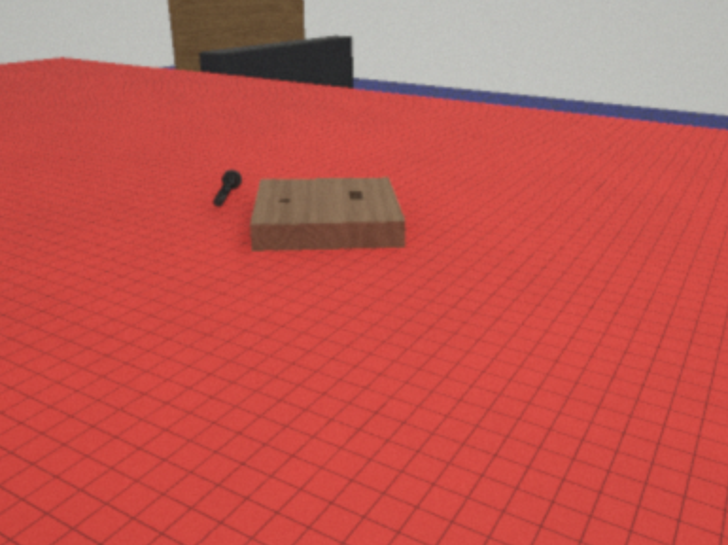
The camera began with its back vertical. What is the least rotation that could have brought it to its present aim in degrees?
24 deg.

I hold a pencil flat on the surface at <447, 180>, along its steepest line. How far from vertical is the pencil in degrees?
90 deg.

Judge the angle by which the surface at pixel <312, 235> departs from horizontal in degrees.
90 deg.

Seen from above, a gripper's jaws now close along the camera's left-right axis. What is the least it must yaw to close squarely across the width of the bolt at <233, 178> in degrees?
0 deg.

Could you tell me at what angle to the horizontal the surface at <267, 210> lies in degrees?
0 deg.

